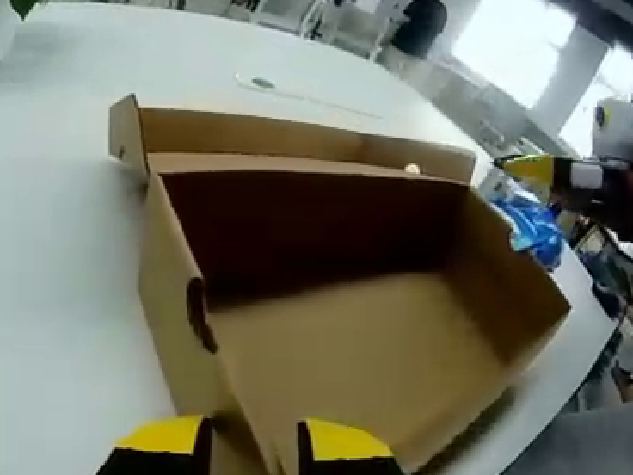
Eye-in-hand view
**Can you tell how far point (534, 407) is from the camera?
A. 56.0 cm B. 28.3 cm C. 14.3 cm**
B. 28.3 cm

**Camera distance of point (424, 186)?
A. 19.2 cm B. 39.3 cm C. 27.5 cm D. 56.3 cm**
C. 27.5 cm

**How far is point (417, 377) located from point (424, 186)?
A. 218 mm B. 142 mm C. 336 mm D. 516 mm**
B. 142 mm

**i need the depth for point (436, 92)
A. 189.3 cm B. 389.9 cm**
B. 389.9 cm

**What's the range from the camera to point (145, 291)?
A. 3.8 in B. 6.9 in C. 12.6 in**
B. 6.9 in

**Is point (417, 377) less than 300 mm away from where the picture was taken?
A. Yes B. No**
A. Yes

